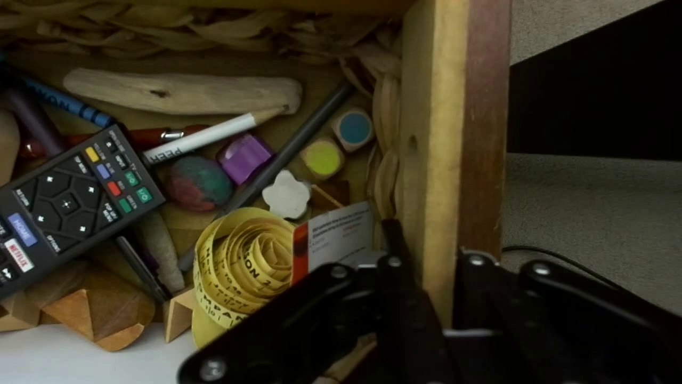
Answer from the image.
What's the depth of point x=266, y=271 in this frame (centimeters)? 19.7 centimeters
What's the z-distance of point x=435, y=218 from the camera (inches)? 4.8 inches
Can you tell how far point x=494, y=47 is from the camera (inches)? 9.2 inches
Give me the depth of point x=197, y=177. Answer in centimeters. 21.2 centimeters
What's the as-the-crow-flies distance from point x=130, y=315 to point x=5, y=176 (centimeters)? 10.1 centimeters
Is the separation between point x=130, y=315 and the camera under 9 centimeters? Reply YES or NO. NO
